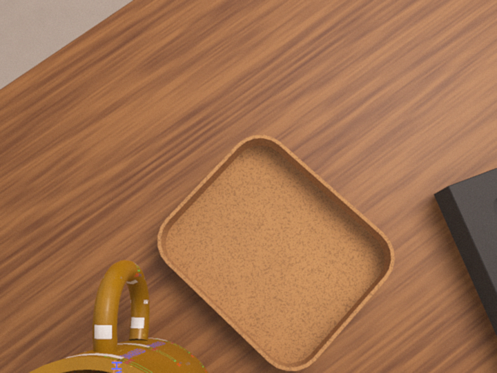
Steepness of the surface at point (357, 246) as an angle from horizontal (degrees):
0°
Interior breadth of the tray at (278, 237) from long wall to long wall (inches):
3.6 in
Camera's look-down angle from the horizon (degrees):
79°
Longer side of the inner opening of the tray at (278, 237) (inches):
4.3 in
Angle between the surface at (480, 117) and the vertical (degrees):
90°
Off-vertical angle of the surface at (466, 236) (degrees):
1°
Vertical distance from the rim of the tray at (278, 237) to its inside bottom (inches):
0.7 in
